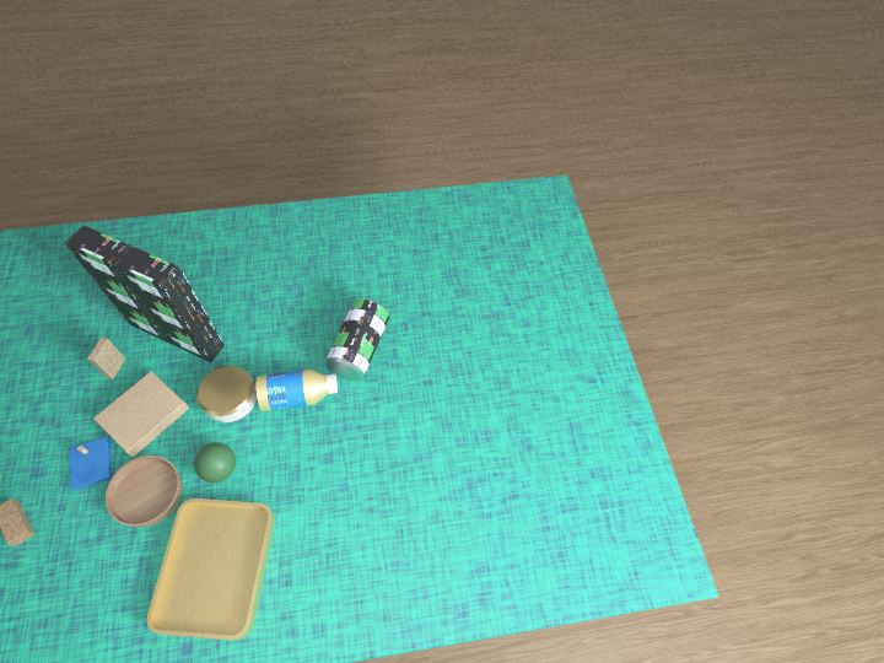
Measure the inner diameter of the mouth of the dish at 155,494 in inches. ~3.7 inches
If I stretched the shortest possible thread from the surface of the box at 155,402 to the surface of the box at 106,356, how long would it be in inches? ~1.9 inches
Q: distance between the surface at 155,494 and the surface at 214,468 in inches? ~4.2 inches
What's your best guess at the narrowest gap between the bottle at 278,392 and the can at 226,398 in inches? ~0.4 inches
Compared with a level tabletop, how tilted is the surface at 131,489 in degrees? ~0 degrees
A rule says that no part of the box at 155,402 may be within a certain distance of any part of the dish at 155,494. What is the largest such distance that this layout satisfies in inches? ~0.5 inches
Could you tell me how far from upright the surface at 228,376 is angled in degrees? ~90 degrees
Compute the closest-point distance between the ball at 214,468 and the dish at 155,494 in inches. ~1.0 inches
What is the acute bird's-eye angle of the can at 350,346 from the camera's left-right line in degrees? ~72 degrees
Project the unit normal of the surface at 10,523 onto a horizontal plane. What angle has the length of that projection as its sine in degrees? ~0 degrees
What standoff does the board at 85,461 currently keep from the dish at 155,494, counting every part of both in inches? ~0.5 inches
